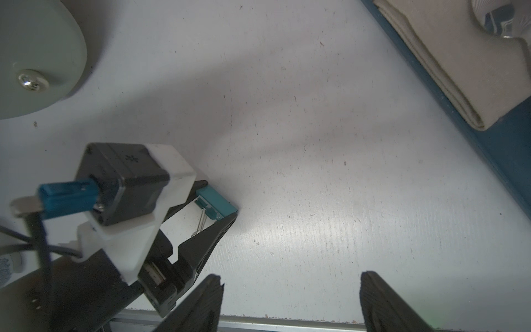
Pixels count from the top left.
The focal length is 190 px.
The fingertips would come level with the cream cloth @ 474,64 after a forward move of 8.9 centimetres.
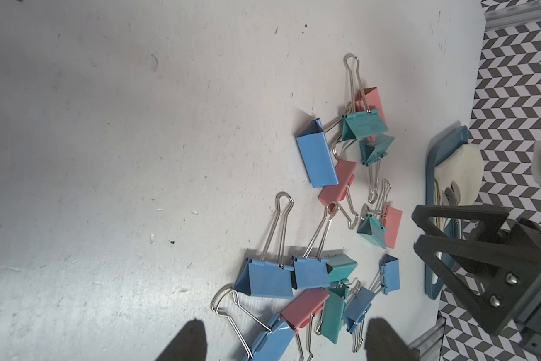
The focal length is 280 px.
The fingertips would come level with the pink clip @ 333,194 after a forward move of 17.6 centimetres.
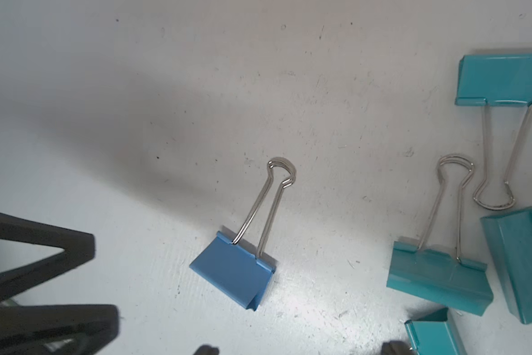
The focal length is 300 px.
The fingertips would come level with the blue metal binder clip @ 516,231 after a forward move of 6.5 centimetres.
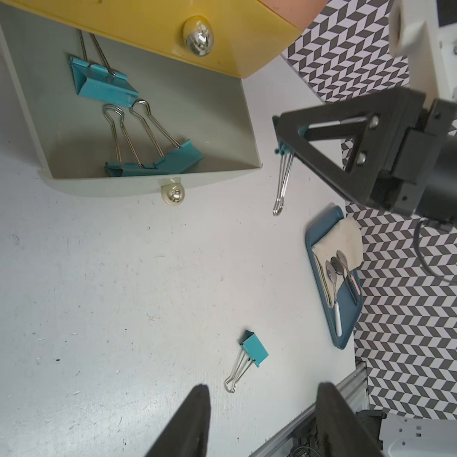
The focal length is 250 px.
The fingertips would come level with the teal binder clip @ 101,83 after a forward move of 22.1 centimetres.
